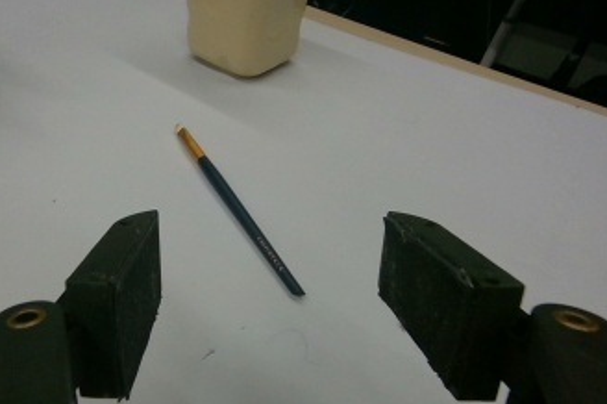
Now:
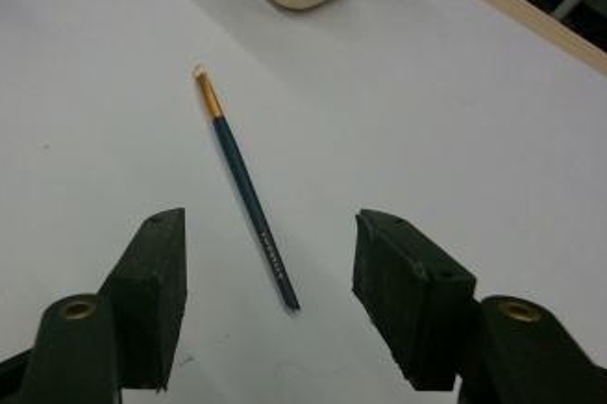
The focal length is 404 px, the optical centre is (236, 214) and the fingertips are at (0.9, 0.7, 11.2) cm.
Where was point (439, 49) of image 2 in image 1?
[381, 89]
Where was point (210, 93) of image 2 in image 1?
[191, 141]
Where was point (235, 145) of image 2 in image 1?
[220, 176]
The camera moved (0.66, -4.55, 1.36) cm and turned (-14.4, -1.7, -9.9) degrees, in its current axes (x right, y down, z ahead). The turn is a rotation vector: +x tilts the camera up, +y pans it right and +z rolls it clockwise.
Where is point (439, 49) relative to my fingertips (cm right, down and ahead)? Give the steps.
In image 1: (381, 89)
Lens distortion: small
Without the rotation = (381, 89) rotated by (14.4, 1.7, 9.9) degrees = (443, -3)
Parallax in y = -3 - 49 = -52 px
Pixels from centre = -3 - 214 = -217 px
Depth = (focal length * move down - pixels from centre * move ahead) / parallax = (404 * (-4.55) - (-217) * 1.36) / (-52) = (-1838.2 - (-295.12)) / (-52) = -1543.08 / (-52) = 29.7 cm
Right of the camera ≈ 15.2 cm
Down from the camera ≈ -12.2 cm
From the fingertips = (right, down, depth) - fingertips = (15.2, -12.2, 29.7) - (0.9, 0.7, 11.2) = (14.3, -12.9, 18.5) cm
Between the fingers? no
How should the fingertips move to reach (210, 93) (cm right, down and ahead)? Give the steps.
In image 1: (191, 141)
Lens distortion: small
Without the rotation = (191, 141) rotated by (14.4, 1.7, 9.9) degrees = (223, 23)
Parallax in y = 23 - 93 = -70 px
Pixels from centre = 23 - 214 = -191 px
Depth = (focal length * move down - pixels from centre * move ahead) / parallax = (404 * (-4.55) - (-191) * 1.36) / (-70) = (-1838.2 - (-259.76)) / (-70) = -1578.44 / (-70) = 22.5 cm
Right of the camera = (x - centre x) * depth / focal length = (210 - 236) * 22.5 / 404 = -1.4 cm
Down from the camera = (y - centre y) * depth / focal length = (93 - 214) * 22.5 / 404 = -6.7 cm
From the fingertips = (right, down, depth) - fingertips = (-1.4, -6.7, 22.5) - (0.9, 0.7, 11.2) = (-2.3, -7.4, 11.3) cm
Between the fingers? no
